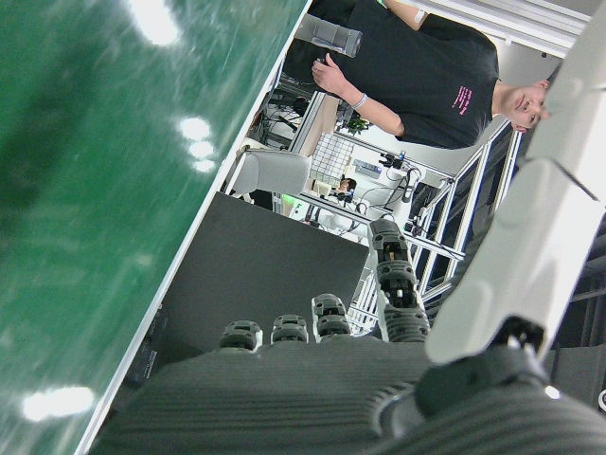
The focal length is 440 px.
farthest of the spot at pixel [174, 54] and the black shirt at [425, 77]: The black shirt at [425, 77].
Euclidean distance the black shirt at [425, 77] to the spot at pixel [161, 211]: 1.511 m.
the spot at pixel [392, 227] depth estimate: 0.239 m.
